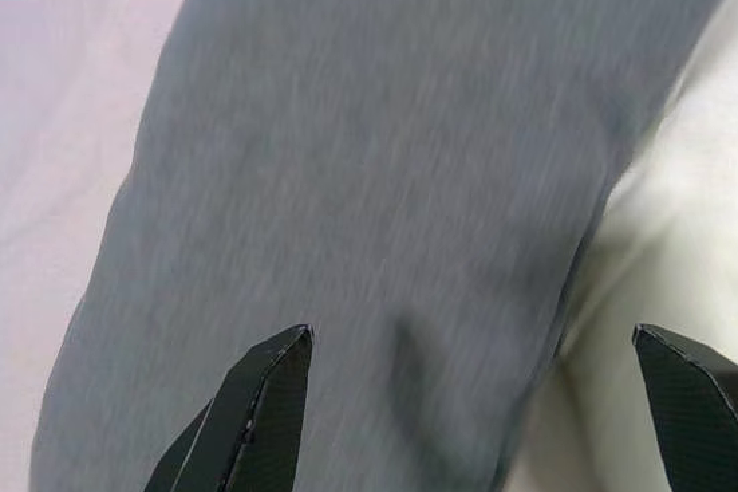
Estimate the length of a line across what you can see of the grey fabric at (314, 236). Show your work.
Real size ≈ 16.6 cm
Opposite edges: (132, 170), (560, 325)
Size in the image = √((560 − 132)² + (325 − 170)²) = 455 px
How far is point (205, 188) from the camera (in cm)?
18.5
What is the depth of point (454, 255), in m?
0.17
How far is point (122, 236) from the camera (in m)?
0.20
